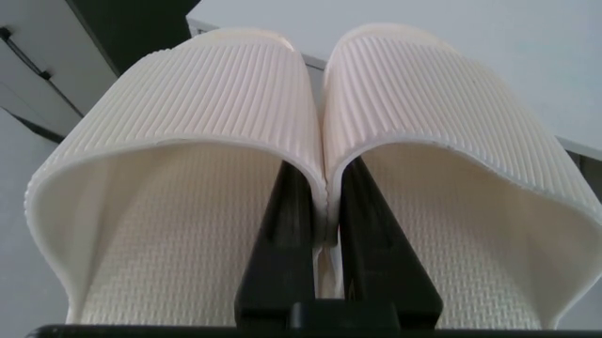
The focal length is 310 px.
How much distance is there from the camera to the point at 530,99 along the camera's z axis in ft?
1.077

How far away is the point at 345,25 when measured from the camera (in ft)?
1.287

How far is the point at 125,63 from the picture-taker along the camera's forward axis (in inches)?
21.31

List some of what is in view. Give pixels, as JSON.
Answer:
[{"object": "cream slippers", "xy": [226, 122]}]

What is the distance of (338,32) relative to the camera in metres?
0.384
